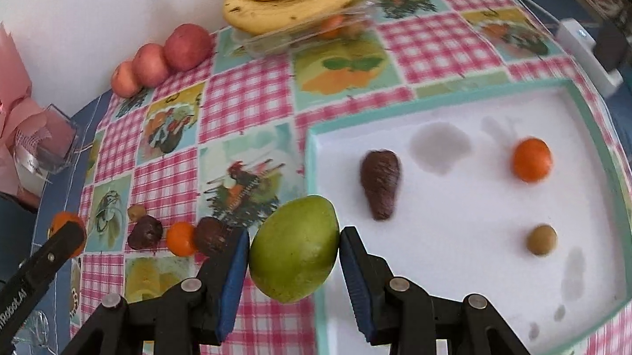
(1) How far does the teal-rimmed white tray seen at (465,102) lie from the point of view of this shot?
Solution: Roughly 20.5 cm from the viewpoint.
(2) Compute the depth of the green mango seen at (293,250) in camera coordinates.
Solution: Looks like 10.0 cm.
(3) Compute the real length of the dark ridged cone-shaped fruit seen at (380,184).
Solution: around 5.5 cm
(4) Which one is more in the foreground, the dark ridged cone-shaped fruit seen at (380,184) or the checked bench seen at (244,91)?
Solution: the dark ridged cone-shaped fruit
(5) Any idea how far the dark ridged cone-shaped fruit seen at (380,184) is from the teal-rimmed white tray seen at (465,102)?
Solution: Roughly 11.6 cm in a straight line.
